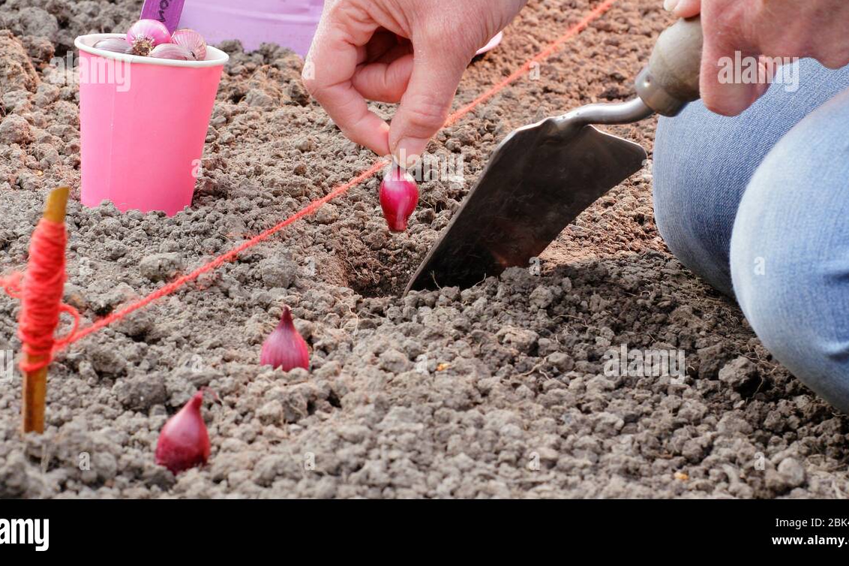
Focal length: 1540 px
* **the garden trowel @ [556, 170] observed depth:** 0.830 metres
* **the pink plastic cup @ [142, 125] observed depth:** 0.851 metres
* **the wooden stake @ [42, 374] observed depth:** 0.664 metres
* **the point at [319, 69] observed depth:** 0.787 metres
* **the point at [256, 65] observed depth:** 1.106 metres
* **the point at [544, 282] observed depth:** 0.832 metres
